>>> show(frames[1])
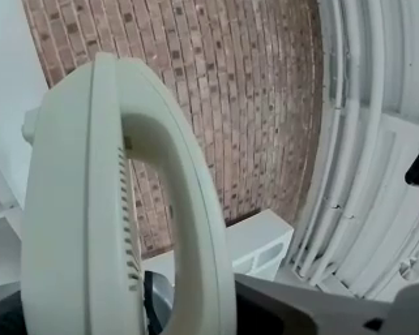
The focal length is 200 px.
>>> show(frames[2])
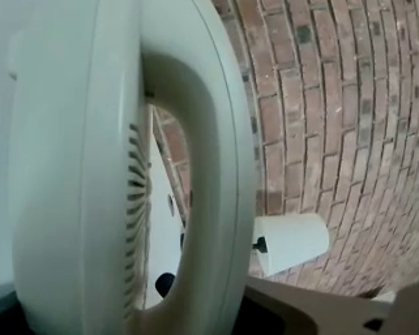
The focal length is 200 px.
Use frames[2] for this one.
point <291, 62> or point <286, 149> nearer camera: point <291, 62>
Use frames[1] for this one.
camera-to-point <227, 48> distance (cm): 98
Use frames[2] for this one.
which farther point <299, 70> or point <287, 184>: point <287, 184>
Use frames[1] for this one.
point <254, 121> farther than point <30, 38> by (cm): 78
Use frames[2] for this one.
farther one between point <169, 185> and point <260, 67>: point <169, 185>
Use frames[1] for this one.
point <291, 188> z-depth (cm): 177
